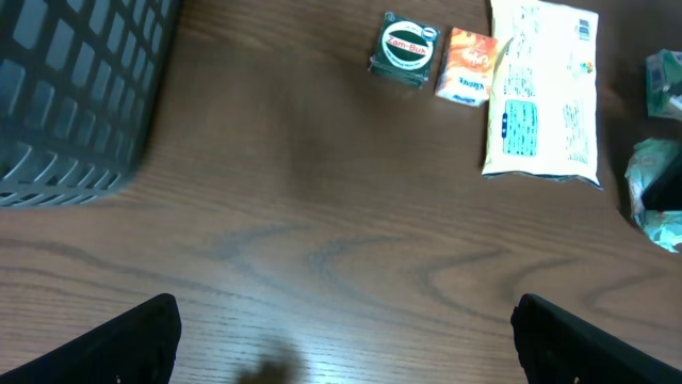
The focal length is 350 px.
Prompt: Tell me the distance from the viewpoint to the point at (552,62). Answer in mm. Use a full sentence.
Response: From where the picture was taken, the point at (552,62) is about 371 mm away.

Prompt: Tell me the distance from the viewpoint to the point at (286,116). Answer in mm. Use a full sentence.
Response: From where the picture was taken, the point at (286,116) is about 363 mm away.

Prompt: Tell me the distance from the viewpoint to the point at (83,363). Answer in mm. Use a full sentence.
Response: From where the picture was taken, the point at (83,363) is about 66 mm away.

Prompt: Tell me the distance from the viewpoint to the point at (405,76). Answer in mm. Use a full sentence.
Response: From where the picture was taken, the point at (405,76) is about 367 mm away.

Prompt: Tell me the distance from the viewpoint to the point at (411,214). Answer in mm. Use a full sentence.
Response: From where the picture was taken, the point at (411,214) is about 365 mm away.

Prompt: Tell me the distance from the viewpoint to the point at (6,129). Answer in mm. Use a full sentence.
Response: From where the picture was taken, the point at (6,129) is about 163 mm away.

